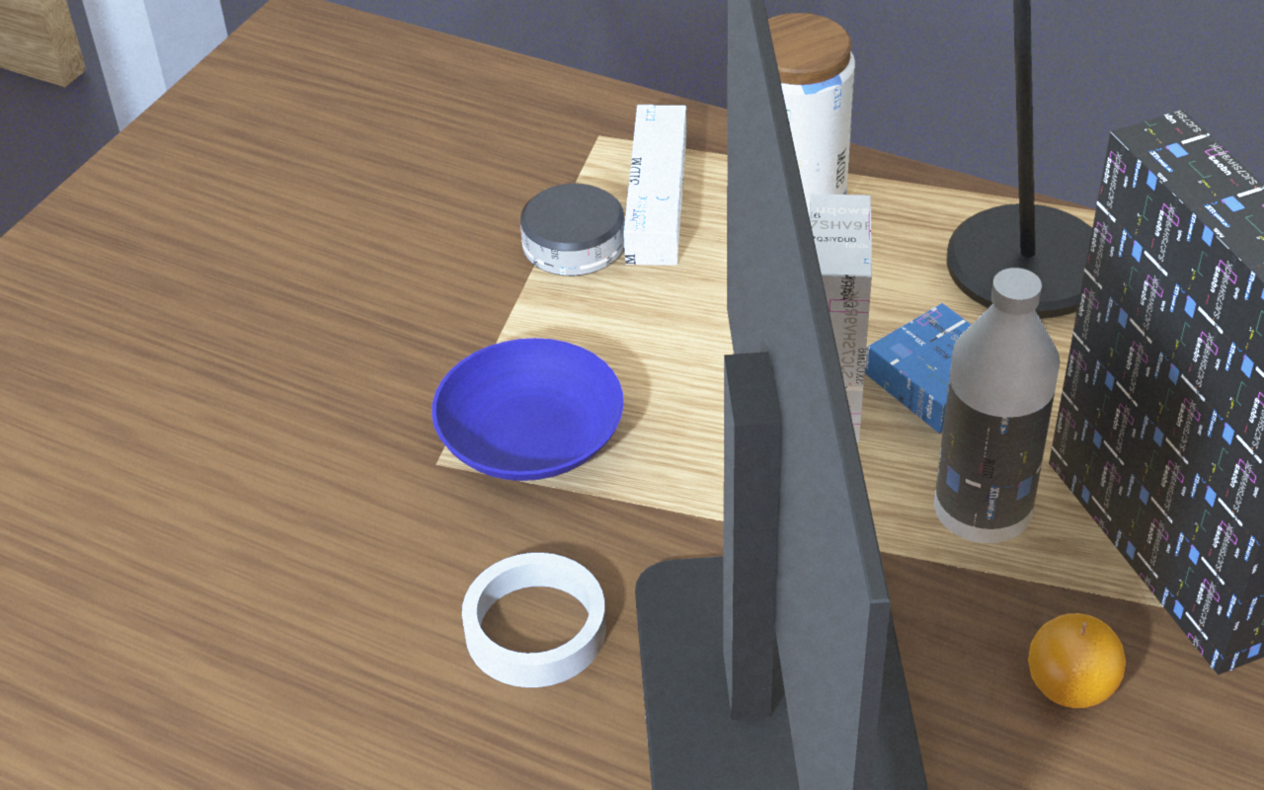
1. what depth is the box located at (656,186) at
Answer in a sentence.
The box located at (656,186) lies at roughly 1.52 m from the camera.
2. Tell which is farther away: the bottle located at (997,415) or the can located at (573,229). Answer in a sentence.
Ranking the bottle located at (997,415) and the can located at (573,229) by depth, the farther comes out as the can.
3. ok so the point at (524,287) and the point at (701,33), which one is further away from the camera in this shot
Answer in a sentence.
Between the point at (524,287) and the point at (701,33), the more distant from the lens is the point at (701,33).
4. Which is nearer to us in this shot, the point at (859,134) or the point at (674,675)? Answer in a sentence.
Of the point at (859,134) and the point at (674,675), nearest the camera position is the point at (674,675).
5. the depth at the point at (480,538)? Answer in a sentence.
The point at (480,538) sits 1.30 m from the camera.
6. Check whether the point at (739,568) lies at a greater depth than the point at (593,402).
No.
